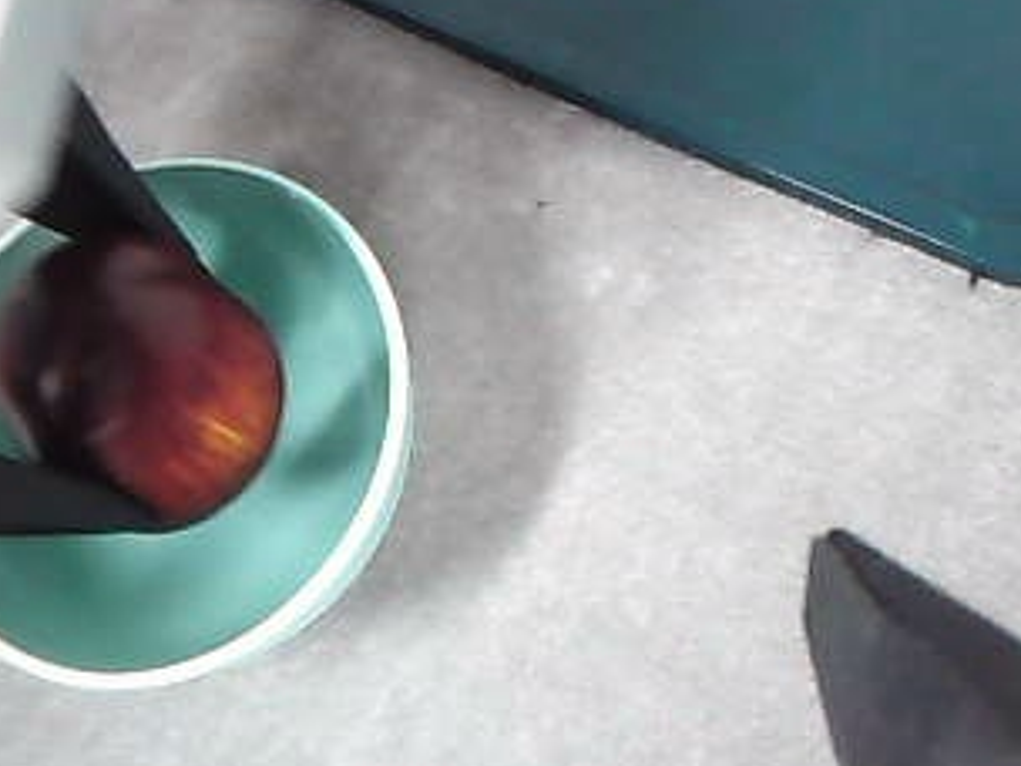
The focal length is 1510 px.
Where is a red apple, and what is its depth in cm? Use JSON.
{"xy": [136, 374], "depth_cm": 28.6}
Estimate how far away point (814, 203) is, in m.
0.366
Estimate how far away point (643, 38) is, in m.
0.393
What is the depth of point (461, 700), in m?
0.345
